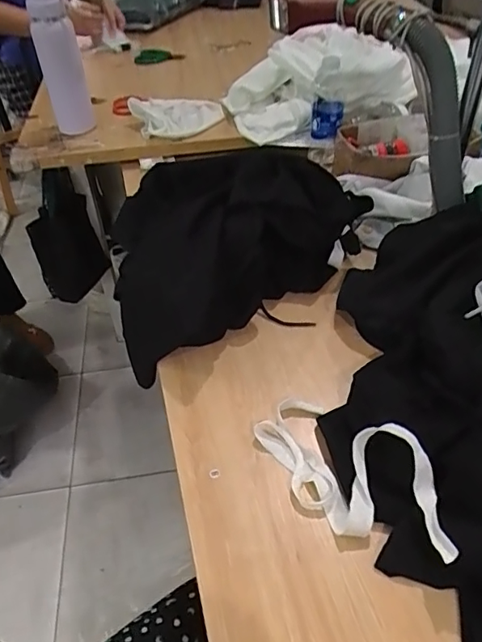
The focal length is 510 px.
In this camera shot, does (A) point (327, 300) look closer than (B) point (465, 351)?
No

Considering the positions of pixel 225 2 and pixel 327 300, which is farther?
pixel 225 2

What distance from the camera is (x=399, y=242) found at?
733 mm

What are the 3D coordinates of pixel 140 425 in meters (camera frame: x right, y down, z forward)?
(-0.286, 0.297, 1.454)

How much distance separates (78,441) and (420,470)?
1157 millimetres

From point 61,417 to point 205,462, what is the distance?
105.9 centimetres

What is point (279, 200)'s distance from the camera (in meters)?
0.701

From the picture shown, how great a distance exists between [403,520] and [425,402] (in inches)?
5.18

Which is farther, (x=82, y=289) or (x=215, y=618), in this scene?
(x=82, y=289)

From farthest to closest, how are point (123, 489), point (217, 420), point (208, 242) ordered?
point (123, 489) → point (208, 242) → point (217, 420)

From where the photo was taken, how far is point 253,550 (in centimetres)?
50.2

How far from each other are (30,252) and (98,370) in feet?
2.026

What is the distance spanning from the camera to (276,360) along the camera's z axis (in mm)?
674

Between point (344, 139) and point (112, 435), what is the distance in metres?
1.001

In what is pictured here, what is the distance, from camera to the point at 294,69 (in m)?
1.103

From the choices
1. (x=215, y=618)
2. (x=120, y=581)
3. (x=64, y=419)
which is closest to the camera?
(x=215, y=618)

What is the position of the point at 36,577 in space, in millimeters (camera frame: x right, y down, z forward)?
(-478, 601, 1198)

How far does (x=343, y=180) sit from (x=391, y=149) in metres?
0.158

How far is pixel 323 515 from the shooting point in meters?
0.520

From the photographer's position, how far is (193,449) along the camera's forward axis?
586mm

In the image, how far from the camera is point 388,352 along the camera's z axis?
0.638 metres

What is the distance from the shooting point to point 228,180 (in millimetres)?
751

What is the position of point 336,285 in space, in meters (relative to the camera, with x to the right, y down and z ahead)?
(0.144, -0.054, 0.774)
